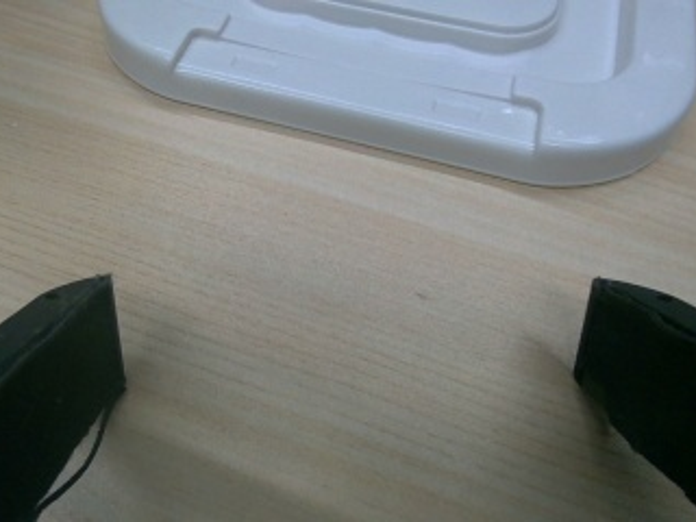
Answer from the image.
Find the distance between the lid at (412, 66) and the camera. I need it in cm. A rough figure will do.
around 13 centimetres
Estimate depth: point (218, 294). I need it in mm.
around 103 millimetres
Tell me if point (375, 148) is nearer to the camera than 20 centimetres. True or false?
true
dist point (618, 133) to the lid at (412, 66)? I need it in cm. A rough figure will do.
around 5 centimetres
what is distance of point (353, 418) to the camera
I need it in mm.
around 93 millimetres
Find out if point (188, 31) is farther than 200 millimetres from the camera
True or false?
false
